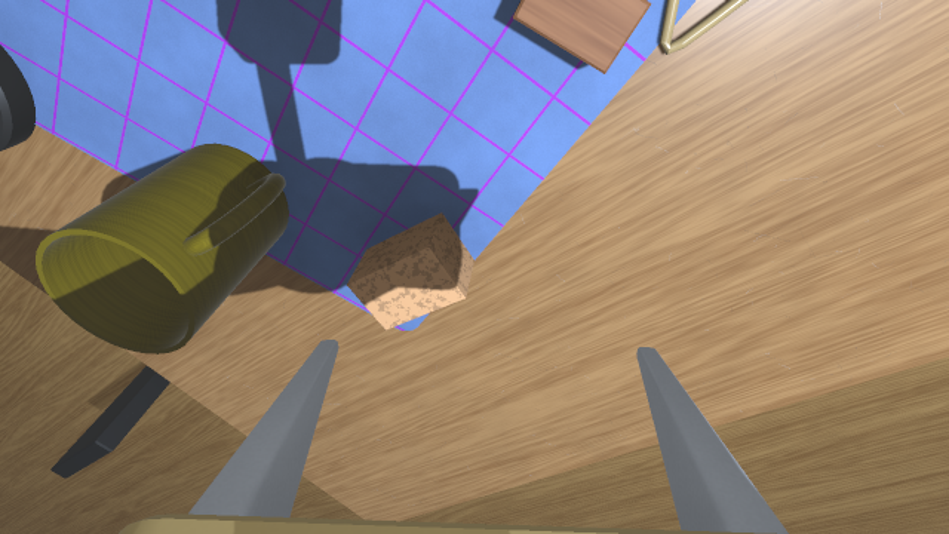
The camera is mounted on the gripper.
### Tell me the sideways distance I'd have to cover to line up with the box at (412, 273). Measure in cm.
4.5cm left

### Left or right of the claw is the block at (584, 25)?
Right

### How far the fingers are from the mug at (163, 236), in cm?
18.8cm

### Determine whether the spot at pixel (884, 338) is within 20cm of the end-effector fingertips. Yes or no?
No

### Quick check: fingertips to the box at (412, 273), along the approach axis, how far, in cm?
13.9cm

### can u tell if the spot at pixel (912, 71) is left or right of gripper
Right

